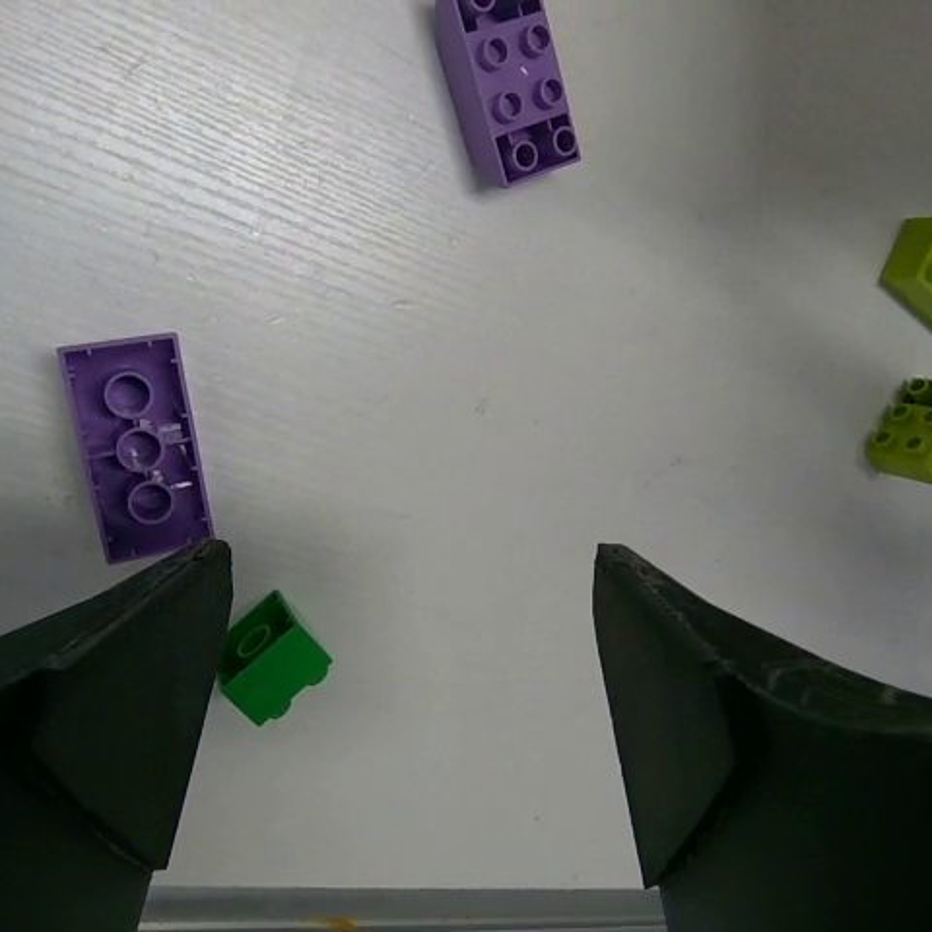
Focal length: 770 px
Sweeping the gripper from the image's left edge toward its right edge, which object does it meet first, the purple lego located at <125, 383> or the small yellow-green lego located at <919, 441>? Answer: the purple lego
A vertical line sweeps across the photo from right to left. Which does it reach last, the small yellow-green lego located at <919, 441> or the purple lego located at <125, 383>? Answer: the purple lego
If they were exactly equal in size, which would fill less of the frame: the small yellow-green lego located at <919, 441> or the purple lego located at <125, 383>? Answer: the small yellow-green lego
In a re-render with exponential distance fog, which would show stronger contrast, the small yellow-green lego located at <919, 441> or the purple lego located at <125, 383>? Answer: the purple lego
